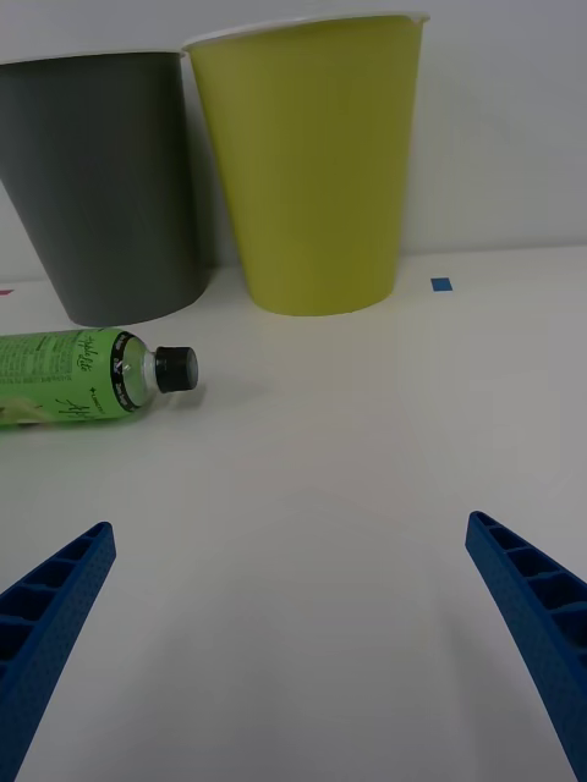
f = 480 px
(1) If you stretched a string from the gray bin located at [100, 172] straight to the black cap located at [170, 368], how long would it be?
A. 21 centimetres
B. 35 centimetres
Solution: A.
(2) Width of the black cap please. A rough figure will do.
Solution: 3 centimetres.
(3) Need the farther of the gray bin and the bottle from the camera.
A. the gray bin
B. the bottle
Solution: A.
